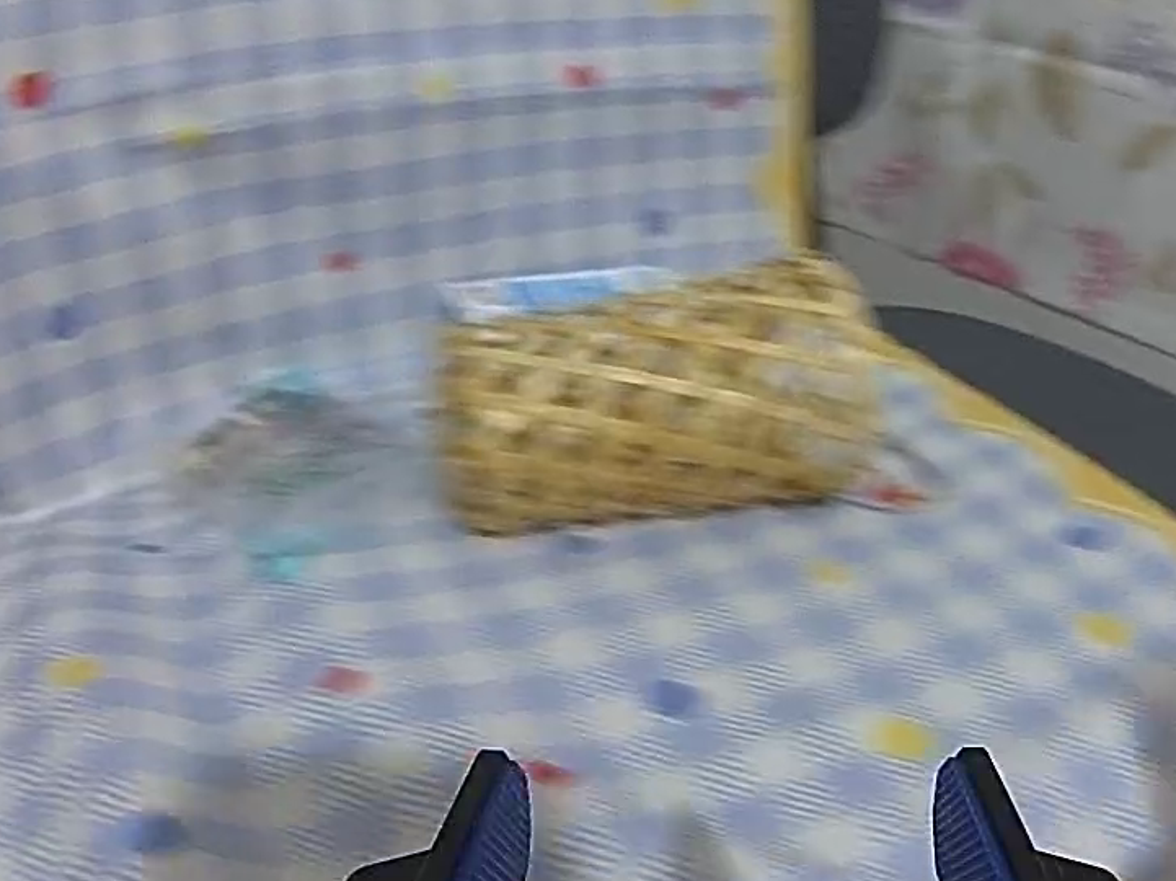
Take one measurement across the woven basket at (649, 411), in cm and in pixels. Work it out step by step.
Actual span ≈ 14.1 cm
Opposite edges: (433, 414), (876, 372)
Apparent span = √((876 − 433)² + (414 − 372)²) = 445 px
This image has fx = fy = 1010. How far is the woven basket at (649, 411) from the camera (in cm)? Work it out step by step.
Distance from the camera = focal length × actual span ÷ apparent span = 1010 × 14.1 ÷ 445 = 32.0 cm
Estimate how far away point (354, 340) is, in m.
0.437
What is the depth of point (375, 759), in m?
0.234
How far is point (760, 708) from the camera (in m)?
0.273
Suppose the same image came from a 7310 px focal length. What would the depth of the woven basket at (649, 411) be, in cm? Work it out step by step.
Distance from the camera = focal length × actual span ÷ apparent span = 7310 × 14.1 ÷ 445 = 231.6 cm
